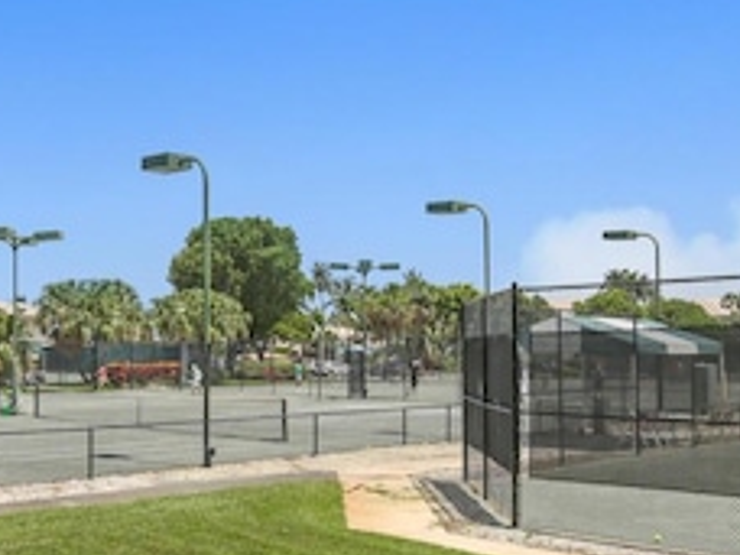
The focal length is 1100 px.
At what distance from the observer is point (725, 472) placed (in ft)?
67.3

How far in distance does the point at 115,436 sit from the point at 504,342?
1520 centimetres

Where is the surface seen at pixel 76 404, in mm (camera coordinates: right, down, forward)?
(-11896, 5137, 43235)

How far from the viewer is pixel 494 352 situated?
1556 centimetres

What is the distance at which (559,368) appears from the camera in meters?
18.1

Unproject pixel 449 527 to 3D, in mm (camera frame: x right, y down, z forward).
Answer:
(990, 3251, 14259)

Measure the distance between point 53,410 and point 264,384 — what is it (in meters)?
30.4

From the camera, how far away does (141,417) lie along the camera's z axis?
3530cm

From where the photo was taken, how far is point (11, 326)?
5033cm

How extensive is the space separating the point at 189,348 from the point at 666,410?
158ft

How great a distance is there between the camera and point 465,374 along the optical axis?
1885 cm

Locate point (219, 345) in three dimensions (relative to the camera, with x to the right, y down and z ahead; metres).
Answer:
(-10.96, 4.97, 77.96)

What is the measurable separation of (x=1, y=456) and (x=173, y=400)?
24.5 meters

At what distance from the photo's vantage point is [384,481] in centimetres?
1926

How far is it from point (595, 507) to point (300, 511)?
4606 millimetres

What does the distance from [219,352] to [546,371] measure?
191ft

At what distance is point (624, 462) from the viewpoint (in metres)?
21.5

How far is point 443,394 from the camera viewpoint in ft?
182
